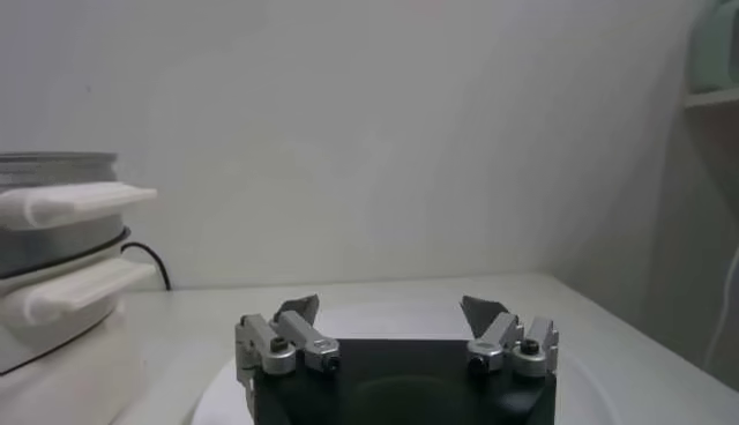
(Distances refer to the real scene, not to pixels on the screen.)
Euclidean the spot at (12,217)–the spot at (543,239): 64.8 cm
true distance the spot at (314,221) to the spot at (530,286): 35.0 cm
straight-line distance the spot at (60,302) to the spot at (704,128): 85.3 cm
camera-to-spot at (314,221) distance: 61.2 cm
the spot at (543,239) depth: 63.9 cm
